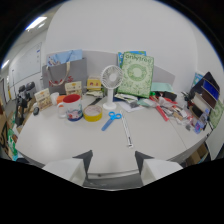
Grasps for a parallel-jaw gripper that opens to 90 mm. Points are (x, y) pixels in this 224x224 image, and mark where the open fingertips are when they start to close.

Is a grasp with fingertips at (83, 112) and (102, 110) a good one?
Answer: No

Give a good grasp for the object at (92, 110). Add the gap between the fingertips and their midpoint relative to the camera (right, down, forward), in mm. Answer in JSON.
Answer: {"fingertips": [[95, 113], [104, 110]], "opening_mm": 47, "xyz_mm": [-57, -3, 405]}

